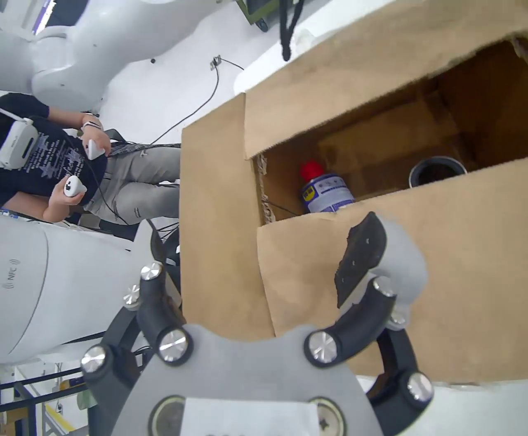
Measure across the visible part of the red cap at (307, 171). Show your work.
Real size ~ 3.2 cm
Endpoints: (301, 175), (320, 165)
Apparent size = sqrt((320 - 301)**2 + (175 - 165)**2) = 21 px
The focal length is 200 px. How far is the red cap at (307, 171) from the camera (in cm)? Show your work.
Depth = focal length * real size / apparent size = 200 * 3.2 / 21 = 30.5 cm
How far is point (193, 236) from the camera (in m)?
0.245
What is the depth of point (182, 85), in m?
1.797
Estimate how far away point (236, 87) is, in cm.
50.4
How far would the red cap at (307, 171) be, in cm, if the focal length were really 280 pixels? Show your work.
Depth = focal length * real size / apparent size = 280 * 3.2 / 21 = 42.7 cm
